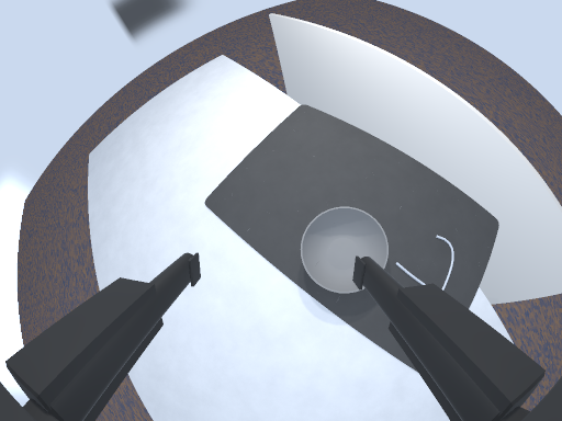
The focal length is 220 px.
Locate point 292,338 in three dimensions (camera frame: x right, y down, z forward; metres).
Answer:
(0.022, 0.247, 0.384)

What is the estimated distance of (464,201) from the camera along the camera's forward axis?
1.362 feet

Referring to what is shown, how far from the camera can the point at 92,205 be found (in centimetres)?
64.9

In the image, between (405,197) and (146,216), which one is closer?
(405,197)

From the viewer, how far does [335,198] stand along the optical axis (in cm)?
48.1

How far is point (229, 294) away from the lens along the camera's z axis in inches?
17.34

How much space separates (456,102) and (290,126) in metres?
0.486

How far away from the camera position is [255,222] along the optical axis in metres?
0.494

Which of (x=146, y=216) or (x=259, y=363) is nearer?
(x=259, y=363)

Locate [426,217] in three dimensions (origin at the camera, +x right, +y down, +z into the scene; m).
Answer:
(0.322, 0.016, 0.423)

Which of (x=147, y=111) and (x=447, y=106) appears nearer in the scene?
(x=447, y=106)

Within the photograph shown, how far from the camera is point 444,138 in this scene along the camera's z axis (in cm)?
55.1

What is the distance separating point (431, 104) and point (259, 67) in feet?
7.201

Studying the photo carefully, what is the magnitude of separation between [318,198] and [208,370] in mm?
454

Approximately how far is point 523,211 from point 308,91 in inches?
44.11

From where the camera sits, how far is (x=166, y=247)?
20.21 inches

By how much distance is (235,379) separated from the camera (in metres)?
0.362

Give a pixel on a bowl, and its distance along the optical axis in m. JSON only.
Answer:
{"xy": [340, 247], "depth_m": 0.433}
